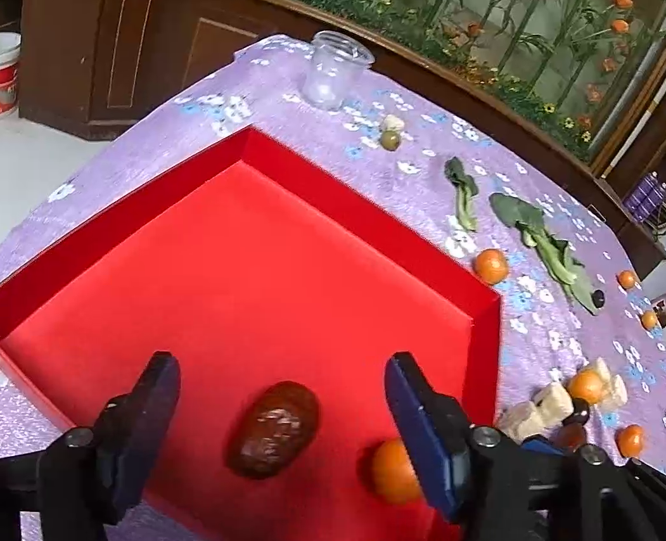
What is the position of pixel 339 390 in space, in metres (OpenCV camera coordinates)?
(0.004, 0.065, 0.204)

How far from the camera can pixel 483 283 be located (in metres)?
0.283

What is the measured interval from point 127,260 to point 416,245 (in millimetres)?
197

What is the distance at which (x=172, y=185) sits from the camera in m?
0.215

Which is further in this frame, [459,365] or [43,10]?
[43,10]

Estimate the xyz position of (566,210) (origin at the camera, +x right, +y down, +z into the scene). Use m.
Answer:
(0.462, -0.112, 0.661)

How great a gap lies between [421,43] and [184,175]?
1275mm

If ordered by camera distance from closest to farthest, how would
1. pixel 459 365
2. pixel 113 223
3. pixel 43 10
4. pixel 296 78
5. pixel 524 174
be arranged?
pixel 113 223 < pixel 459 365 < pixel 296 78 < pixel 524 174 < pixel 43 10

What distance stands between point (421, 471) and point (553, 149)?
1559mm

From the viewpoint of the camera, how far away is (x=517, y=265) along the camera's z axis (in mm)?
401

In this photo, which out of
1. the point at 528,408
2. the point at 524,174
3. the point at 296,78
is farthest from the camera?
the point at 524,174

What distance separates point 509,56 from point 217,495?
154.7 centimetres

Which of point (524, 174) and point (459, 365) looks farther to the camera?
point (524, 174)

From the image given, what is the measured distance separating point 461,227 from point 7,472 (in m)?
0.410

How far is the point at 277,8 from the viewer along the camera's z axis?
1066mm

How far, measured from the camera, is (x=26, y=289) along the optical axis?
0.129 meters

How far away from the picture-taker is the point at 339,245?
284 mm

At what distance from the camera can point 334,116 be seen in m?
0.454

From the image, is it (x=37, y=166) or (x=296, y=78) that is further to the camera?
(x=37, y=166)

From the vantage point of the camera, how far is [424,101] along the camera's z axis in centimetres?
66.8

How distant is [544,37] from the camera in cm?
111.3

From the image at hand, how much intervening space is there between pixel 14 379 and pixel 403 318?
0.231 meters

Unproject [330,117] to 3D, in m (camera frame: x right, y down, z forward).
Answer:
(0.000, -0.184, 0.446)
